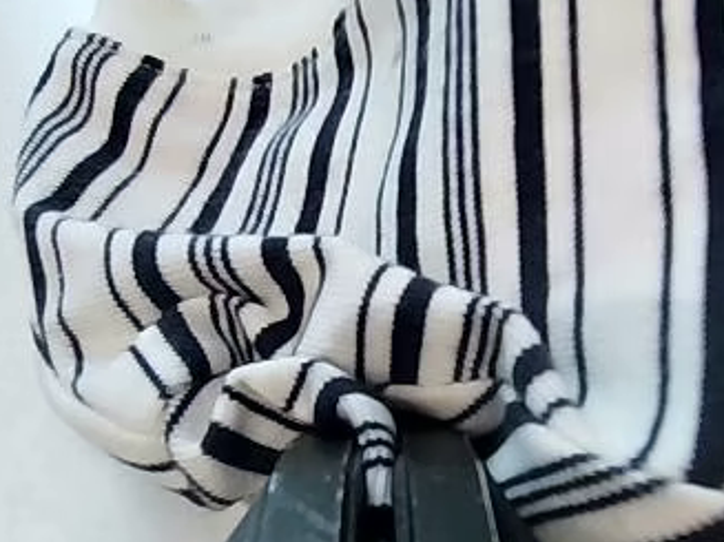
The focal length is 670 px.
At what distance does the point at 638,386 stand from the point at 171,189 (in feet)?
0.331

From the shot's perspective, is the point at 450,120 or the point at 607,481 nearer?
the point at 607,481

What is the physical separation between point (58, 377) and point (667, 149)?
0.334 feet

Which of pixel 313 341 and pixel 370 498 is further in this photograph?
pixel 313 341

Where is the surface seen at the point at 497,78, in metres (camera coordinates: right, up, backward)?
(0.021, 0.029, -0.109)

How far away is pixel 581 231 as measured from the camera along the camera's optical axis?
0.298 feet

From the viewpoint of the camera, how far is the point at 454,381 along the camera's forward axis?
8.6 centimetres

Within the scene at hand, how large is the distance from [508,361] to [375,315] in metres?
0.019

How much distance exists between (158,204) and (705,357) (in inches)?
4.14

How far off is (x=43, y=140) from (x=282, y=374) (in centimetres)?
9.6

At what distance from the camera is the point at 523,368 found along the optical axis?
82mm

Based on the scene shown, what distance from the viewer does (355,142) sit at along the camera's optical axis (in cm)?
12.4

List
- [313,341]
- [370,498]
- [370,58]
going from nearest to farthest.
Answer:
1. [370,498]
2. [313,341]
3. [370,58]

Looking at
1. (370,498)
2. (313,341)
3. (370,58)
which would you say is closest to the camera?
(370,498)

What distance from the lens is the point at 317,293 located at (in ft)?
0.322

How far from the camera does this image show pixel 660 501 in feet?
0.236

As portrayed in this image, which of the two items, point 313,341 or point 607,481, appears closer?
point 607,481

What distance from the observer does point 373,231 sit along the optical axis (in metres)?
0.109

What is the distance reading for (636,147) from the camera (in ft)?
0.304

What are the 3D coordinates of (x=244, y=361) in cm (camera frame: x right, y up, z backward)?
(-1.8, -1.4, -10.6)

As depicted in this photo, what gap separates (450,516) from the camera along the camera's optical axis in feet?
0.207

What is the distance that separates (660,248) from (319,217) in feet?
0.183

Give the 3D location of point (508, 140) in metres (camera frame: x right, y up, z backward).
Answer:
(0.022, 0.019, -0.103)
